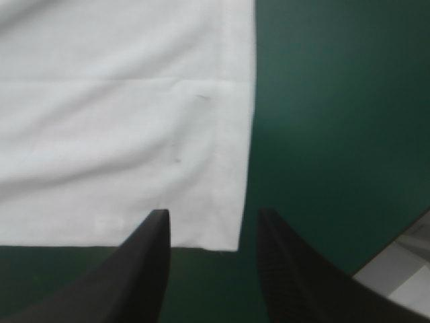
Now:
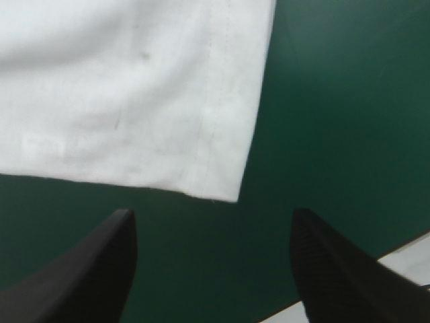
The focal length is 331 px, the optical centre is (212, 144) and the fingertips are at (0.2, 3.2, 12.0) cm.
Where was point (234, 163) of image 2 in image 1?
[233, 224]
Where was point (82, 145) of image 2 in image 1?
[135, 220]
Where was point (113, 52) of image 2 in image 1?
[159, 160]
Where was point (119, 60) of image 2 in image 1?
[162, 164]
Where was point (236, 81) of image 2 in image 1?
[232, 171]
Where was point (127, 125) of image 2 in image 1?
[164, 204]
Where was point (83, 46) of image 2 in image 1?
[141, 158]
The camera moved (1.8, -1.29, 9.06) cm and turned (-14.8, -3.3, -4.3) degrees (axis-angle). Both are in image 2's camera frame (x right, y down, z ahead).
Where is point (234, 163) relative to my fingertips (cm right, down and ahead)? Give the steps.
Match in image 1: (233, 224)
Lens distortion: small
Without the rotation = (233, 224) rotated by (14.8, 3.3, 4.3) degrees = (249, 139)
Shift in y = 139 - 163 = -24 px
Pixels from centre = 139 - 144 = -5 px
Depth = (focal length * move down - pixels from centre * move ahead) / shift = (331 * (-1.29) - (-5) * 9.06) / (-24) = (-426.99 - (-45.3)) / (-24) = -381.69 / (-24) = 15.9 cm
Right of the camera = (x - centre x) * depth / focal length = (234 - 212) * 15.9 / 331 = 1.1 cm
Down from the camera = (y - centre y) * depth / focal length = (163 - 144) * 15.9 / 331 = 0.9 cm
Offset = (right, down, depth) - fingertips = (1.1, 0.9, 15.9) - (0.2, 3.2, 12.0) = (0.9, -2.3, 3.9) cm
Between the fingers? no
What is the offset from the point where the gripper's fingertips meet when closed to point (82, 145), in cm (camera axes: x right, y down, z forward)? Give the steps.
Match in image 1: (135, 220)
Lens distortion: small
Without the rotation = (135, 220) rotated by (14.8, 3.3, 4.3) degrees = (154, 128)
Shift in x = 154 - 82 = 72 px
Pixels from centre = 154 - 212 = -58 px
Depth = (focal length * move right - pixels from centre * move ahead) / shift = (331 * 1.8 - (-58) * 9.06) / 72 = (595.8 - (-525.48)) / 72 = 1121.28 / 72 = 15.6 cm
Right of the camera = (x - centre x) * depth / focal length = (82 - 212) * 15.6 / 331 = -6.1 cm
Down from the camera = (y - centre y) * depth / focal length = (145 - 144) * 15.6 / 331 = 0.0 cm
Offset = (right, down, depth) - fingertips = (-6.1, 0.0, 15.6) - (0.2, 3.2, 12.0) = (-6.3, -3.2, 3.6) cm
Between the fingers? no
